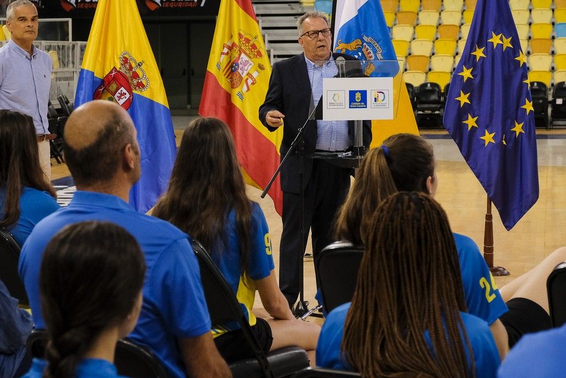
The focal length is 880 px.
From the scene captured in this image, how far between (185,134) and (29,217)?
674 mm

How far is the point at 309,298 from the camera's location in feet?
16.5

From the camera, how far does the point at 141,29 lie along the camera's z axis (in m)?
5.28

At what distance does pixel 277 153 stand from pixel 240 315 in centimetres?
366

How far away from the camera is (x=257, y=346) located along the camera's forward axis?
246 centimetres

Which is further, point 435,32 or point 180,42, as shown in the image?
point 180,42

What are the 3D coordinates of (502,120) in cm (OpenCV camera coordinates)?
(134, -42, 539)

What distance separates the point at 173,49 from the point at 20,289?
1822 centimetres

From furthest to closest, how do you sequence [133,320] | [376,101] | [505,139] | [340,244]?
[505,139], [376,101], [340,244], [133,320]

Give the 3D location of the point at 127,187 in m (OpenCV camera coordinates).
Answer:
(-0.38, 0.00, 2.11)

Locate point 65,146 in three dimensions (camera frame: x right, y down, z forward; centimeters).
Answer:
(-52, -10, 207)

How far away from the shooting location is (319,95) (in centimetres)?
474

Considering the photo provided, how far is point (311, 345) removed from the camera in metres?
3.01

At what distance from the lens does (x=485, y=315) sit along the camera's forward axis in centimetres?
223

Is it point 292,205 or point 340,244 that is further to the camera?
point 292,205

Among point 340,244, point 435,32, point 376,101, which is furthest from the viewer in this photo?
point 435,32

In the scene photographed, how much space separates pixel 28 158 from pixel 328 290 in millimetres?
1132

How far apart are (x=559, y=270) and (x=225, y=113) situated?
12.4 ft

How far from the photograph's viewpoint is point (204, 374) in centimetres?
206

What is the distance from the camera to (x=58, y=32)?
707 inches

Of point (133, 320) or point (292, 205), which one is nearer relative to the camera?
point (133, 320)

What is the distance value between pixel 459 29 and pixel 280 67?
41.6 ft

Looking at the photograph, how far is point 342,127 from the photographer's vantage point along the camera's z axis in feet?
15.0
